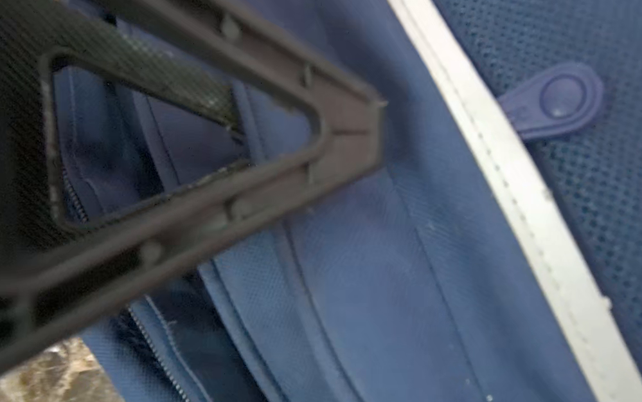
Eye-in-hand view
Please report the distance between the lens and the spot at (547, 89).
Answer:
About 0.079 m.
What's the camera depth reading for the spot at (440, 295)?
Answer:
About 0.087 m.
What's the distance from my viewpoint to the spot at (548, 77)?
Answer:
About 0.079 m.
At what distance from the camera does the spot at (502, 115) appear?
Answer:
About 0.081 m.
